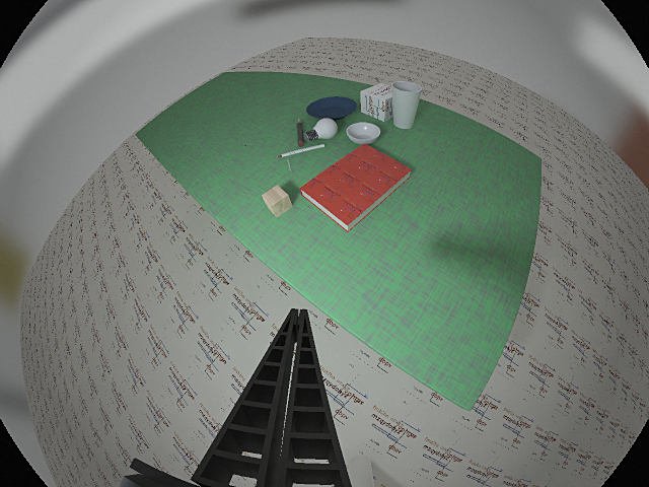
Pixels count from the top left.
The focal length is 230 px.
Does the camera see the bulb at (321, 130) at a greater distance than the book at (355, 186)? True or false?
True.
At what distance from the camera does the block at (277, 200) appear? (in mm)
It's about 393 mm away.
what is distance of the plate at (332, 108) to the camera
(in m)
The depth is 0.602 m.
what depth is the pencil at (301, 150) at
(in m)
It's roughly 0.504 m from the lens.
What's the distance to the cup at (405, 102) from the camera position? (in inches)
Close to 17.6 in.
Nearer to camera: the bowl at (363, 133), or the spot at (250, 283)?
It looks like the bowl at (363, 133) is nearer.
